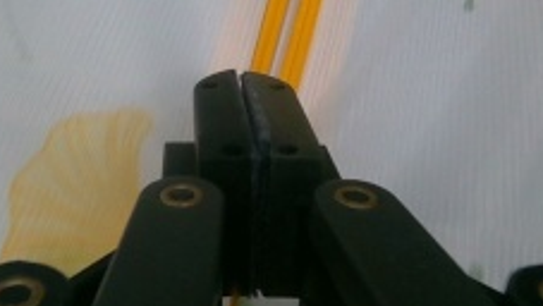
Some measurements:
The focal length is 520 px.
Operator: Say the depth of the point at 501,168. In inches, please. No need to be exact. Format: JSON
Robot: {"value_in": 5}
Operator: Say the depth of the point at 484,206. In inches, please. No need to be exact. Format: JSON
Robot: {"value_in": 5}
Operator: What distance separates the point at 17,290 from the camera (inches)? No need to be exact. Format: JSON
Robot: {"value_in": 2}
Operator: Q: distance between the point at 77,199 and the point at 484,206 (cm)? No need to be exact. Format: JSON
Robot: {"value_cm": 9}
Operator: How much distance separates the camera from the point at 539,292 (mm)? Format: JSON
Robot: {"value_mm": 66}
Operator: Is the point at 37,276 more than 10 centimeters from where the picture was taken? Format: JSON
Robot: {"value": false}
